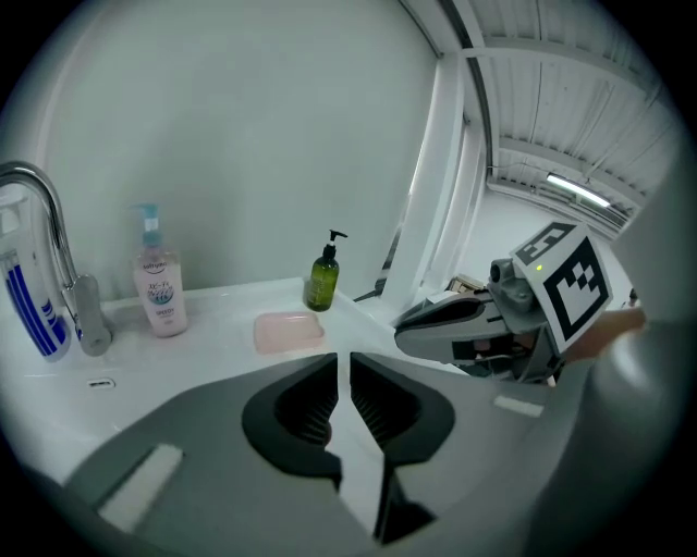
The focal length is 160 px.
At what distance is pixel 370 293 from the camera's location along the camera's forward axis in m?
1.216

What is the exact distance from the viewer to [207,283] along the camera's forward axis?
38.2cm

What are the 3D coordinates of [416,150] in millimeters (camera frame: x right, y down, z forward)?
(466, -841, 887)

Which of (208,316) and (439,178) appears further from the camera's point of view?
(439,178)

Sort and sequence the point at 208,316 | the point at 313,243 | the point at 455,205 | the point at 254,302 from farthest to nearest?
the point at 455,205 > the point at 313,243 > the point at 254,302 > the point at 208,316

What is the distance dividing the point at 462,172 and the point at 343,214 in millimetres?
1912

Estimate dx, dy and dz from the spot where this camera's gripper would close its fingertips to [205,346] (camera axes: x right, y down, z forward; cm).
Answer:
(-21.8, 5.1, 8.0)

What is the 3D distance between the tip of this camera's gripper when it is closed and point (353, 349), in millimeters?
190

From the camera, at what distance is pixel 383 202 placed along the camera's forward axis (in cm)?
86.0

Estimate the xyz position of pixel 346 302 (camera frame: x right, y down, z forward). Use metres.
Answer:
(0.001, 0.064, 0.396)

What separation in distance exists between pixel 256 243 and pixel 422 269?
1081 mm

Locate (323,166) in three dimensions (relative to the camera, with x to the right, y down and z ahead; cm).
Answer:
(-7.9, -38.8, 51.4)

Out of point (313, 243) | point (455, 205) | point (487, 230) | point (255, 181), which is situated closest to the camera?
point (255, 181)

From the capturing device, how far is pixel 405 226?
42.95 inches

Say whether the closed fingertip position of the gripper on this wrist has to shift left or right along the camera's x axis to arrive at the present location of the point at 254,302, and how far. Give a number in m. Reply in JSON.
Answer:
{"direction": "left", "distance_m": 0.192}

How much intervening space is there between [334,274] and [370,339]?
0.512 feet

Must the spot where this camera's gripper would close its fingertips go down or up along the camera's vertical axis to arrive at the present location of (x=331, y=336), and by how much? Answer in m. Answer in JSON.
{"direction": "down", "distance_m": 0.062}

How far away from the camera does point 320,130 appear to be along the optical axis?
1.435ft

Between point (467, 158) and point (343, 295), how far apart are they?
2.330 meters

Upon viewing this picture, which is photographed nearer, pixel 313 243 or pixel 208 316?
pixel 208 316

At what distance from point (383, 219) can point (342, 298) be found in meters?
0.688

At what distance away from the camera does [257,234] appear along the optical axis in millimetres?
453

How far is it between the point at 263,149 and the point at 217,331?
458 mm

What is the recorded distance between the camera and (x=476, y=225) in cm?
301.5

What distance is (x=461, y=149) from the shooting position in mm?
1434

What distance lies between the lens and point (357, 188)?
0.676m

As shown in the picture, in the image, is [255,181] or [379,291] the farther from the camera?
[379,291]
